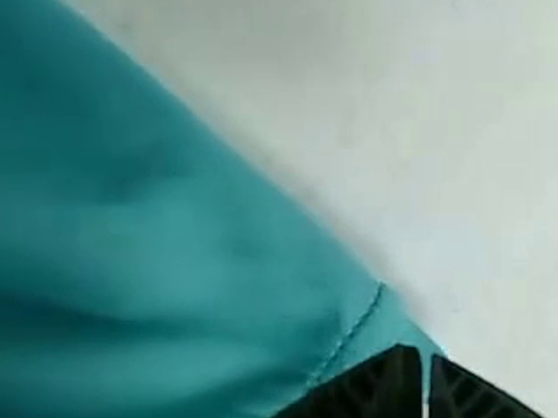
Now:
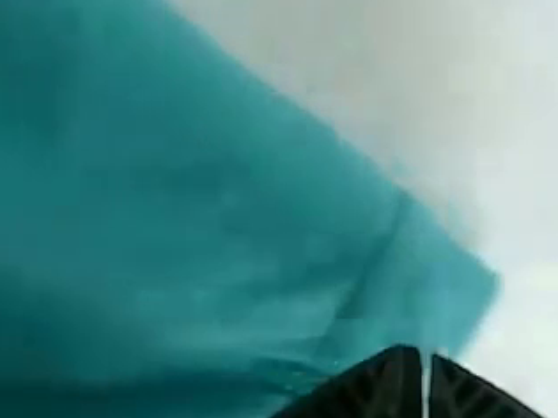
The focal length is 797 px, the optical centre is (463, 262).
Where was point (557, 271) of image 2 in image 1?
[469, 341]
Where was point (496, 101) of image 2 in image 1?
[431, 210]
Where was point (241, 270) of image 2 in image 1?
[229, 324]
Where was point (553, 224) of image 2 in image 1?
[468, 304]
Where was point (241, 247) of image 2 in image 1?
[231, 306]
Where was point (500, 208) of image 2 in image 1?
[429, 289]
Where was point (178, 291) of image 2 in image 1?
[178, 337]
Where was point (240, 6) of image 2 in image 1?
[247, 127]
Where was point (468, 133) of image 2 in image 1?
[409, 232]
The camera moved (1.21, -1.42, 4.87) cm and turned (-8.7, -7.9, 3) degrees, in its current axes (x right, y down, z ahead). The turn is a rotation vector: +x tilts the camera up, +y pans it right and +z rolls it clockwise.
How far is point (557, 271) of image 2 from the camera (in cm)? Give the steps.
Match in image 1: (469, 341)
Lens distortion: small
Corrected for the turn = (469, 341) rotated by (8.7, 7.9, -3) degrees = (581, 216)
Shift in y = 216 - 271 = -55 px
Pixels from centre = 216 - 262 = -46 px
Depth = (focal length × move down - pixels from centre × move ahead) / shift = (797 × (-1.42) - (-46) × 4.87) / (-55) = (-1131.74 - (-224.02)) / (-55) = -907.72 / (-55) = 16.5 cm
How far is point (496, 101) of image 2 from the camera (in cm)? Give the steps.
Match in image 1: (431, 210)
Lens distortion: small
Corrected for the turn = (431, 210) rotated by (8.7, 7.9, -3) degrees = (536, 85)
Shift in x = 536 - 496 = 40 px
Pixels from centre = 536 - 463 = 73 px
Depth = (focal length × move right - pixels from centre × move ahead) / shift = (797 × 1.21 - 73 × 4.87) / 40 = (964.37 - 355.51) / 40 = 608.86 / 40 = 15.2 cm
